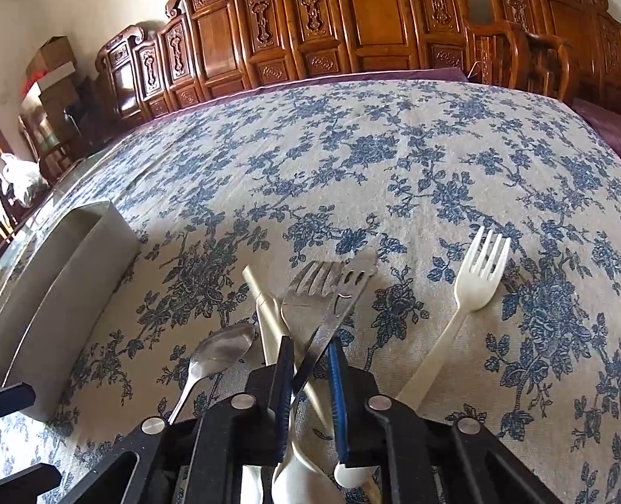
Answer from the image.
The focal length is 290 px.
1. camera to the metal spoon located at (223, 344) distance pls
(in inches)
I'd estimate 5.9 in.
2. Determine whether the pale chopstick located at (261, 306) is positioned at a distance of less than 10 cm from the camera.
No.
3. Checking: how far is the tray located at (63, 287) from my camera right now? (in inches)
I'd estimate 6.3 in.
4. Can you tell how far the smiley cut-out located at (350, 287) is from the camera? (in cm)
I'd say 15.4 cm.
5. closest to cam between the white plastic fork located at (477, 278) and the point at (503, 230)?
The white plastic fork located at (477, 278) is in front.
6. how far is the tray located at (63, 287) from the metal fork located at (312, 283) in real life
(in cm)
They're about 19.0 cm apart.
